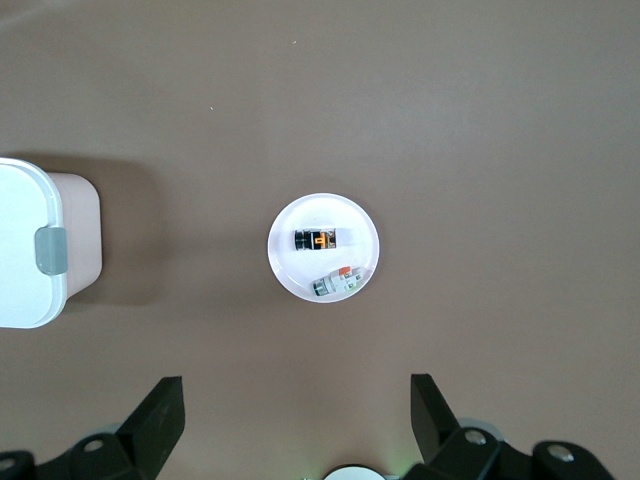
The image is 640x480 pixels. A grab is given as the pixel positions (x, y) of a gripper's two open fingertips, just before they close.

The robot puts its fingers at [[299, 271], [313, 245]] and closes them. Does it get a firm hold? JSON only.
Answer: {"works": false, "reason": "finger_hits_object"}

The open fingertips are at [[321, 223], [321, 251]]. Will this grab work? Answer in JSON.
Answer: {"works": true}

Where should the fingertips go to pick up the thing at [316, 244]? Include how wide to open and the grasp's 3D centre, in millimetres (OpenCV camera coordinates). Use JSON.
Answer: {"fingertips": [[313, 223], [316, 252]], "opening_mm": 50, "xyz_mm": [-12, -6, 644]}

